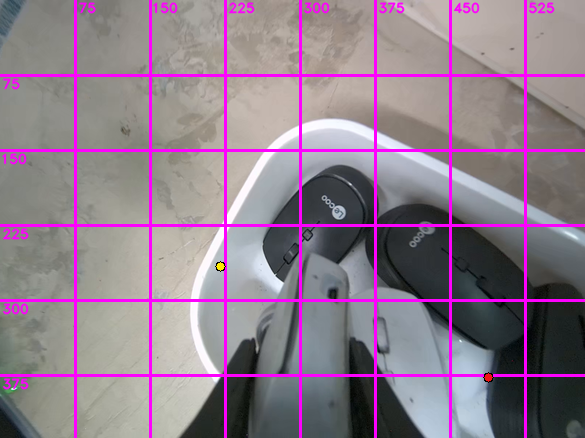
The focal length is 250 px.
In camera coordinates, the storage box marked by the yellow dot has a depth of 6.6 inches.
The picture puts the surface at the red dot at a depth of 5.8 inches.
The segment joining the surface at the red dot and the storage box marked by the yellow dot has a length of 7.1 inches.
